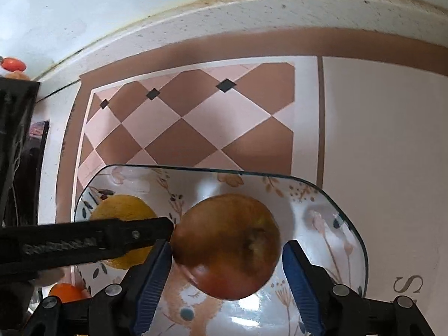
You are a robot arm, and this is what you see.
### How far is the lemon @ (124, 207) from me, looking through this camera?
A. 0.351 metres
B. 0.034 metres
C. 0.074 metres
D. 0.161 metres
D

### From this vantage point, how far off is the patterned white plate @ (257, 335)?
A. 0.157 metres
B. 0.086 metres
A

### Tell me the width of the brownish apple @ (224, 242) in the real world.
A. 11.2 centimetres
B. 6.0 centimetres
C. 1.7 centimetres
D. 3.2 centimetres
B

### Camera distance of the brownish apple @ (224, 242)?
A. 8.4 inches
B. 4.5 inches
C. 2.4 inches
B

